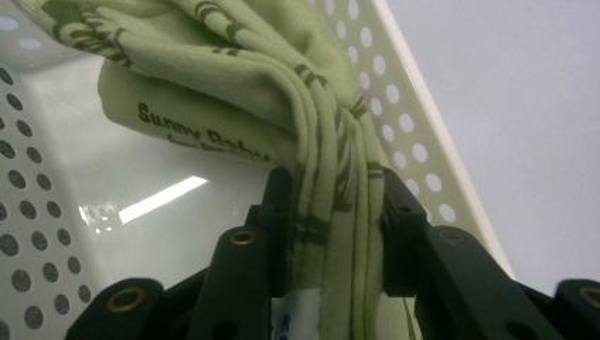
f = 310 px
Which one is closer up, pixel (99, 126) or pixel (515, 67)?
pixel (99, 126)
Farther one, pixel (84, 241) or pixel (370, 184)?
pixel (84, 241)
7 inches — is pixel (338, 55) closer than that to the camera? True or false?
true
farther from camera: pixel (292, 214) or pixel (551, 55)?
pixel (551, 55)
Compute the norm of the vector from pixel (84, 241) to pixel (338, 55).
around 6.1 inches
